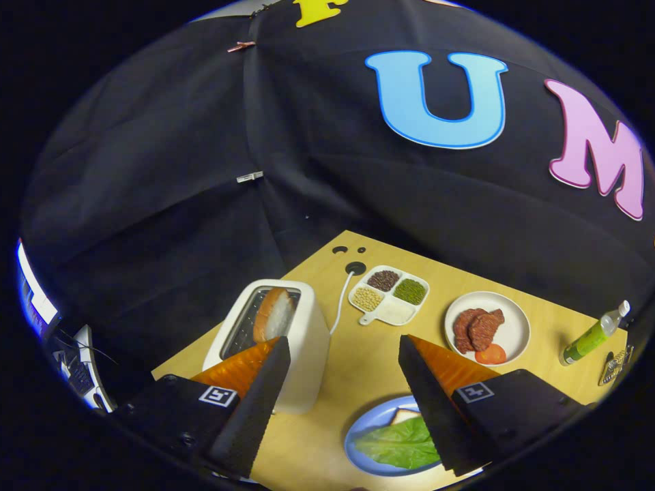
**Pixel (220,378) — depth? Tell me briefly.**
About 8.2 centimetres.

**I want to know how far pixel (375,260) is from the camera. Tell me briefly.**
It's about 61.4 centimetres away.

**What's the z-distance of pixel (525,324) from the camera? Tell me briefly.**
It's 30.5 centimetres away.

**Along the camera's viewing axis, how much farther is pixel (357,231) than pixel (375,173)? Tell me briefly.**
Something like 18.7 centimetres.

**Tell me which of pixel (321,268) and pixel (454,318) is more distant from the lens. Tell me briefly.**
Looks like pixel (321,268).

